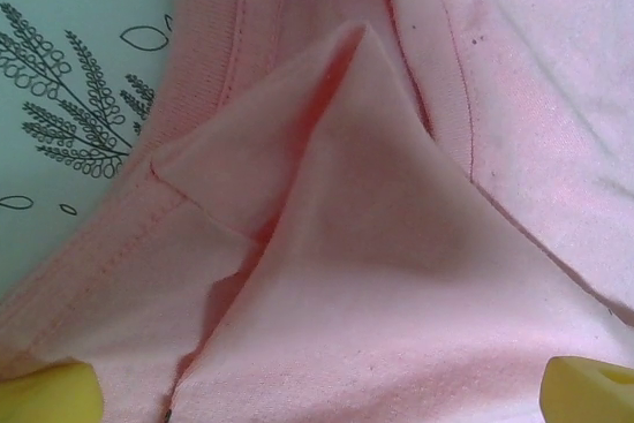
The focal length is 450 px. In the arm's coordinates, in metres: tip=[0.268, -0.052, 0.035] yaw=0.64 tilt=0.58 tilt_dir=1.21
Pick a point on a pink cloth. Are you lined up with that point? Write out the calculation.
Pink cloth: at (296, 278)
Going straight down, the gripper lands at: (279, 346)
Offset right in the image ~ 0.005 m
Offset up in the image ~ 0.016 m
Image right, in the arm's axes = (cos(yaw), sin(yaw)) = (cos(0.64), sin(0.64)) = (0.802, 0.597)
Image up, in the arm's axes = (-sin(yaw), cos(yaw)) = (-0.597, 0.802)
Move = offset right * image right + offset up * image up = 0.005 * (0.802, 0.597) + 0.016 * (-0.597, 0.802) = (-0.006, 0.016) m
Goal = tip + move = (0.268, -0.052) + (-0.006, 0.016) = (0.262, -0.036) m
Distance to move = sqrt((-0.006)**2 + 0.016**2) = 0.017 m
Lined up (within 0.02 m)? 0.017 < 0.02, so yes
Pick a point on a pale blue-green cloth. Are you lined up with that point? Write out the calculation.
Pale blue-green cloth: at (43, 43)
Going straight down, the gripper lands at: (279, 346)
Offset right in the image ~ -0.044 m
Offset up in the image ~ 0.068 m
Image right, in the arm's axes = (cos(yaw), sin(yaw)) = (cos(0.64), sin(0.64)) = (0.802, 0.597)
Image up, in the arm's axes = (-sin(yaw), cos(yaw)) = (-0.597, 0.802)
Move = offset right * image right + offset up * image up = -0.044 * (0.802, 0.597) + 0.068 * (-0.597, 0.802) = (-0.076, 0.028) m
Goal = tip + move = (0.268, -0.052) + (-0.076, 0.028) = (0.192, -0.024) m
Distance to move = sqrt((-0.076)**2 + 0.028**2) = 0.081 m
Lined up (within 0.02 m)? 0.081 >= 0.02, so no
